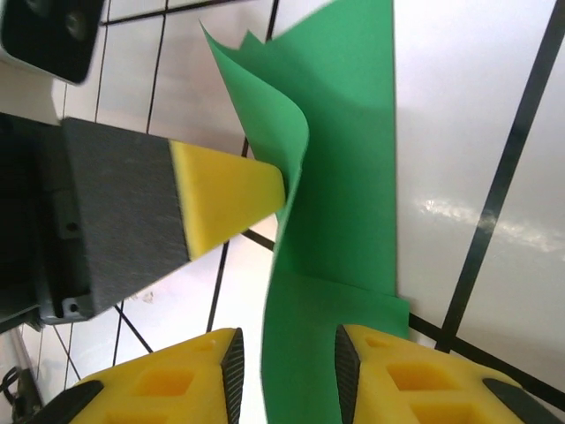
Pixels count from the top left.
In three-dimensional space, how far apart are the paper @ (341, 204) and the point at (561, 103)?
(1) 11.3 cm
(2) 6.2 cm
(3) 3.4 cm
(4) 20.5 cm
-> 2
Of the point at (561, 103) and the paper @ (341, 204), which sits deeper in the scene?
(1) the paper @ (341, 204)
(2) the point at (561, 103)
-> 1
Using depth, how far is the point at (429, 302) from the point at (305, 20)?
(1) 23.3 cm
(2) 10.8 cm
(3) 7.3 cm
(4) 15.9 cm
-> 2
